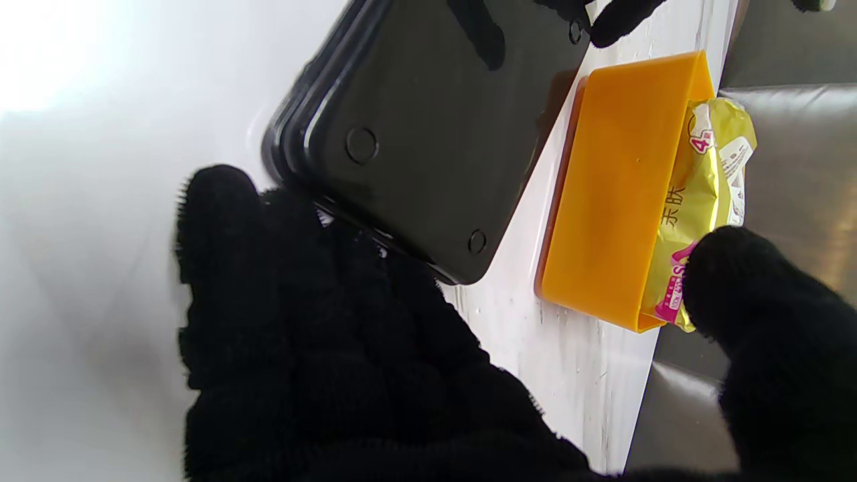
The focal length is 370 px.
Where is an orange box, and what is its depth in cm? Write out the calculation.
Position in the image: (638, 94)
Opposite edges: (597, 316), (652, 59)
Size in pixels = √((652 - 597)² + (316 - 59)²) = 263 px
Physical size ≈ 15.6 cm
Distance from the camera = focal length · physical size / size in pixels = 370 · 15.6 / 263 = 21.9 cm
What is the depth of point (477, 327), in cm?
21.3
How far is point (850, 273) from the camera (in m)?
0.392
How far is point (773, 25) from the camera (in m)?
0.481
